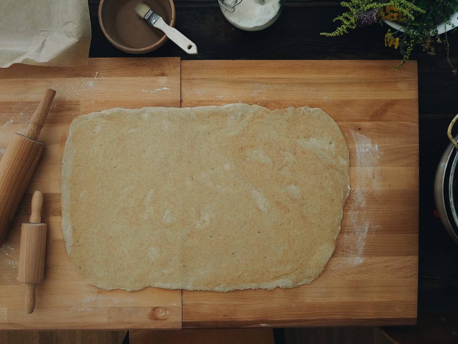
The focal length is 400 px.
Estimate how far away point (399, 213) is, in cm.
72.5
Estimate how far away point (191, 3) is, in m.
0.753
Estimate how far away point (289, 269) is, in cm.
71.2
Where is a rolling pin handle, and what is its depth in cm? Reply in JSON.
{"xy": [40, 115], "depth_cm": 69.2}
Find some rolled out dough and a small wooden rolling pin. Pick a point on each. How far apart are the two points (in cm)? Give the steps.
Rolled out dough: pixel (203, 197), depth: about 71.3 cm
Small wooden rolling pin: pixel (33, 251), depth: about 68.7 cm
Gap across the image: about 30.2 cm
Depth gap = 71.3 - 68.7 = 2.6 cm
Total distance = sqrt(gap across the image^2 + depth gap^2) = sqrt(30.2^2 + 2.6^2) = 30.3 cm
